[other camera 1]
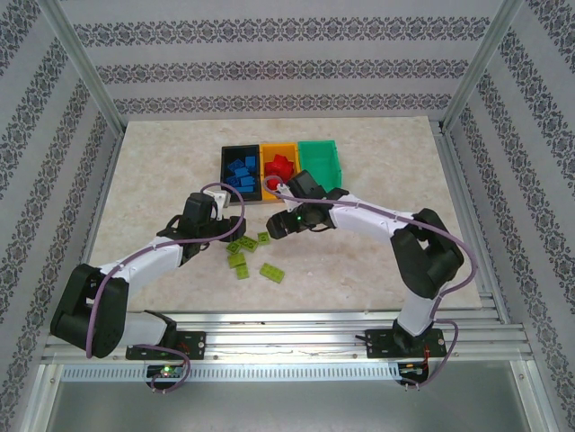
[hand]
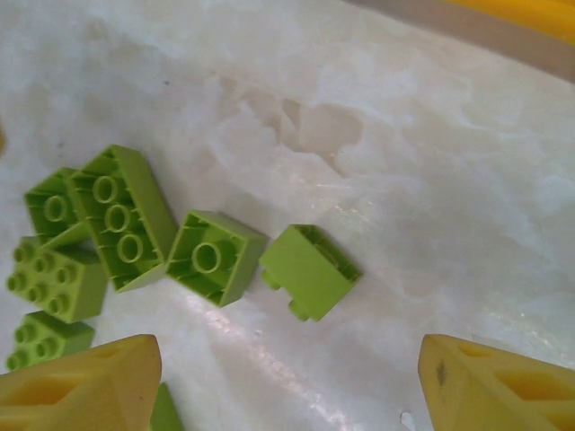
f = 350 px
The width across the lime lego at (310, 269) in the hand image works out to 3.1 cm.
